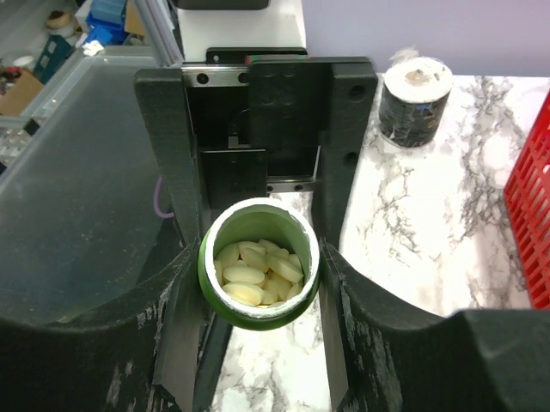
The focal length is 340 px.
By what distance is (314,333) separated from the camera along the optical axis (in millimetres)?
426

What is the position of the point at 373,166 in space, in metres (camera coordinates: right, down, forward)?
(0.159, -0.069, 0.557)

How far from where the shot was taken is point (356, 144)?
167 millimetres

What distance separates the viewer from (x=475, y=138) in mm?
560

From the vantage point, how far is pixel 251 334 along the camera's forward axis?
0.435 m

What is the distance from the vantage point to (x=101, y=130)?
695 millimetres

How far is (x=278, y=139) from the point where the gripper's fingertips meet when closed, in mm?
67

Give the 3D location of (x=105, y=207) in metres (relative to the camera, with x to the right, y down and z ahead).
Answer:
(-0.298, -0.001, 0.580)

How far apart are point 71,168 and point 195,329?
2.151 ft

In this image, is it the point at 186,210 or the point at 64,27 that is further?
the point at 64,27

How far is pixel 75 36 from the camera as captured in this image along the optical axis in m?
2.303

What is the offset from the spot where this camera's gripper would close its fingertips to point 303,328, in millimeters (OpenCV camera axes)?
(40, 135, 282)

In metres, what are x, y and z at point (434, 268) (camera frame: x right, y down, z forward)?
(0.211, 0.081, 0.451)

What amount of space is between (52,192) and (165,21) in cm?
40.7

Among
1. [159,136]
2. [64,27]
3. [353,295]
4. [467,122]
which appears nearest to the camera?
[353,295]

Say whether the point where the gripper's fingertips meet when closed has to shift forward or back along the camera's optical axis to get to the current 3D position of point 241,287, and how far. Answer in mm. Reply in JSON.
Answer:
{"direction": "back", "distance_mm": 22}

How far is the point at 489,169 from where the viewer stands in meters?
0.523

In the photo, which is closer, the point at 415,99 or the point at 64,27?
the point at 415,99

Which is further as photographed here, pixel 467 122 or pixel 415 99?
pixel 467 122

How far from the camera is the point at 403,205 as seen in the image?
1.671ft

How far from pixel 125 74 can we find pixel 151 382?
0.876 meters

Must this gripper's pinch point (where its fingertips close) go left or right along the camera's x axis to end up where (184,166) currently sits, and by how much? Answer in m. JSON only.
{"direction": "left", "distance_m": 0.039}

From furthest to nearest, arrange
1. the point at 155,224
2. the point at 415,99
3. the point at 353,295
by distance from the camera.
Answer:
the point at 155,224, the point at 415,99, the point at 353,295

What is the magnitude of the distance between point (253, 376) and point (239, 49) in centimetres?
37.4

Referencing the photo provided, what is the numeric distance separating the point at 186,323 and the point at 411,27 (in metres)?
0.706

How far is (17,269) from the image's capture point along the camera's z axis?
1.751 ft

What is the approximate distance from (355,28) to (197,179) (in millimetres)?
626
